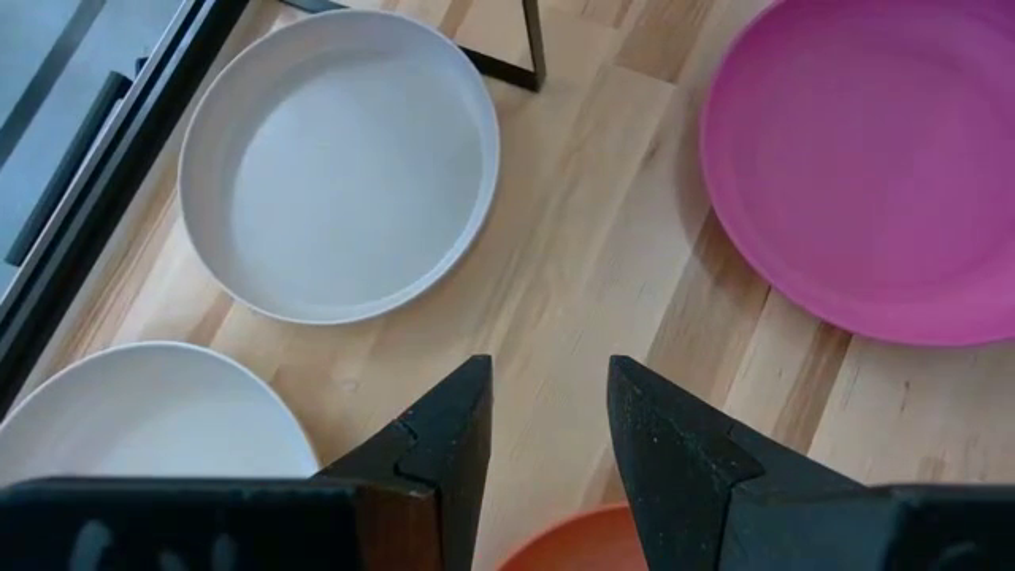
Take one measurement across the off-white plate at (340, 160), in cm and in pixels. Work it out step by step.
Actual size ≈ 18.7 cm
Opposite edges: (192, 241), (487, 93)
Apparent size = √((487 - 192)² + (241 - 93)²) = 330 px
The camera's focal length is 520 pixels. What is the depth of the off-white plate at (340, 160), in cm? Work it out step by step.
Distance = focal length × actual size / apparent size = 520 × 18.7 / 330 = 29.5 cm
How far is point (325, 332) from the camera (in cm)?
28.8
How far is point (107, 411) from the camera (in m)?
0.293
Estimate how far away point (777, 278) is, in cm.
24.8
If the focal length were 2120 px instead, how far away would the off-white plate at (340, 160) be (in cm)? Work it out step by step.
Distance = focal length × actual size / apparent size = 2120 × 18.7 / 330 = 120.1 cm
